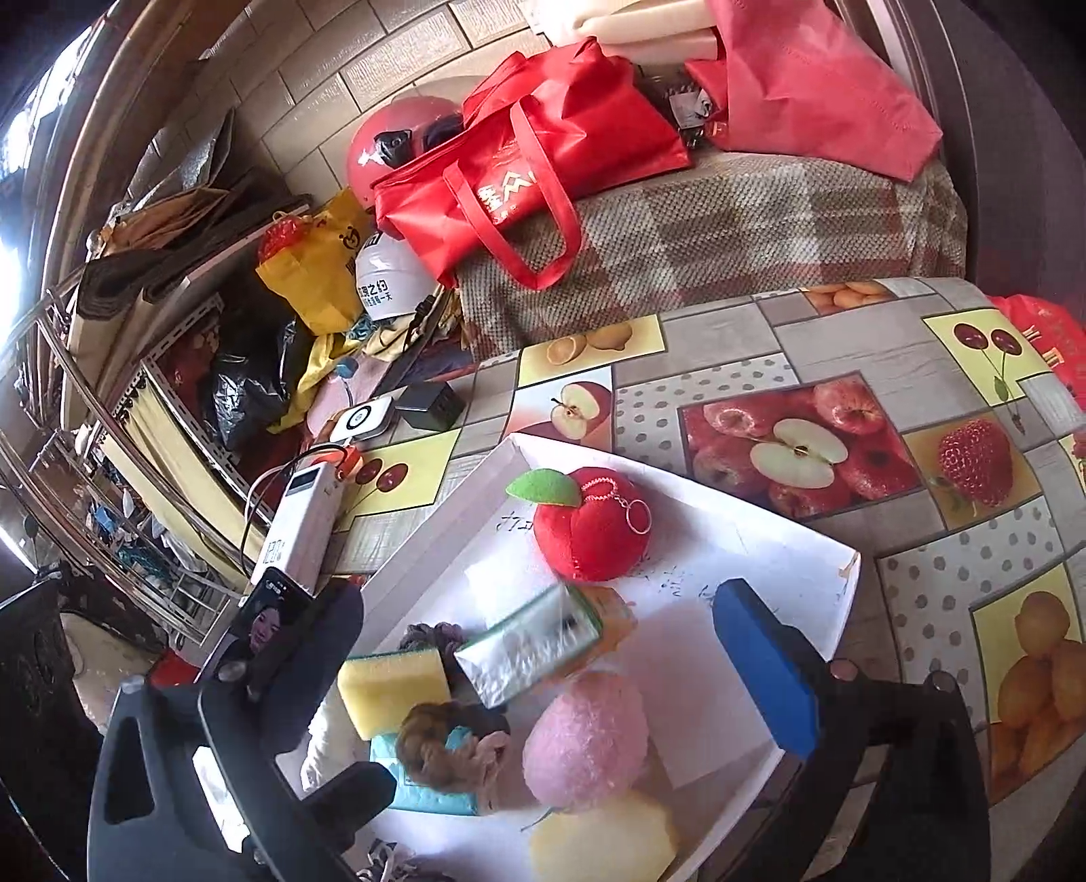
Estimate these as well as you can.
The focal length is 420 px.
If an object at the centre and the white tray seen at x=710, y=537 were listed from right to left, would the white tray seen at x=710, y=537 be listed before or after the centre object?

before

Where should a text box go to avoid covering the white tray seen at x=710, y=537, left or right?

left

